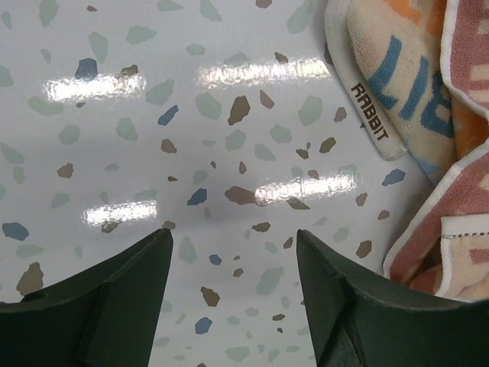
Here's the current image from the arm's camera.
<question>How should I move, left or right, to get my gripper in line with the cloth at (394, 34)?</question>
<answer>Hmm, right.</answer>
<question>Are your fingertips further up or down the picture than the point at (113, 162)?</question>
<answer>The fingertips are further down in the picture.</answer>
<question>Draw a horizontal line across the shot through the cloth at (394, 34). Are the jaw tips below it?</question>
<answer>Yes.</answer>
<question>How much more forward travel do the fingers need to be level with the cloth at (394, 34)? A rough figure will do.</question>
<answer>11 centimetres in the pointing direction.</answer>
